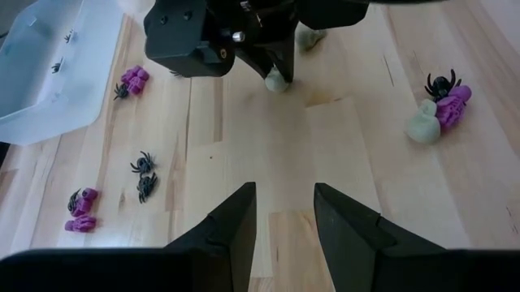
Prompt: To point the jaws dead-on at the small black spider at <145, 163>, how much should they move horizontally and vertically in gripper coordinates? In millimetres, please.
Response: The gripper should go 142 mm to the left and 61 mm down.

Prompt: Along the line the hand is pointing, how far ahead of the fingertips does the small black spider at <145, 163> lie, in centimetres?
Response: Approximately 17.3 cm.

